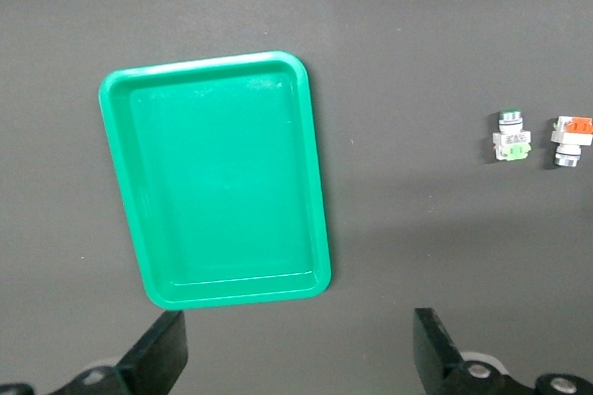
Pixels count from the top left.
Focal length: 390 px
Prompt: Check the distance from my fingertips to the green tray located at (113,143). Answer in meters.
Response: ~0.440m

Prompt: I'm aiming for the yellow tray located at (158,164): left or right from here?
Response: Not visible

